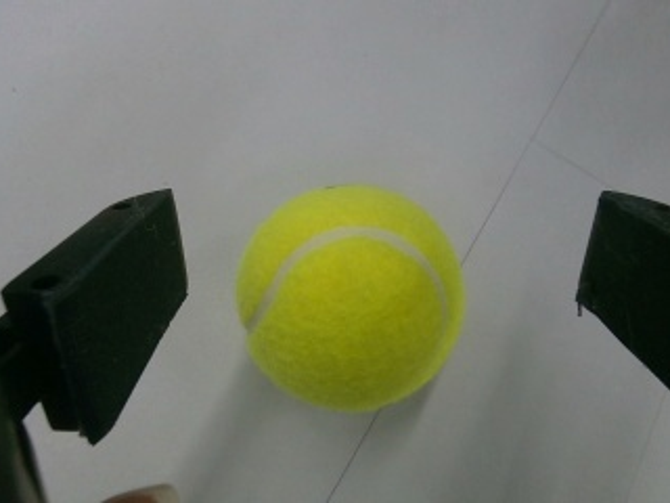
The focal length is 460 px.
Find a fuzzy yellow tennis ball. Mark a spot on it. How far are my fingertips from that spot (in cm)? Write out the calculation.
Where the fingertips would meet: at (373, 232), depth: about 10.8 cm
Fuzzy yellow tennis ball: at (350, 296), depth: about 10.6 cm
Ahead = object depth - fingertip depth = 10.6 - 10.8 = -0.2 cm
Right of the fingertips: about -0.5 cm
Down from the fingertips: about 1.5 cm
Distance = sqrt(ahead^2 + right^2 + down^2) = sqrt((-0.2)^2 + (-0.5)^2 + 1.5^2) = 1.6 cm
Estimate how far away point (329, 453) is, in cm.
15.4
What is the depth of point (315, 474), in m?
0.151
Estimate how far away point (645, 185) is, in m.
0.201
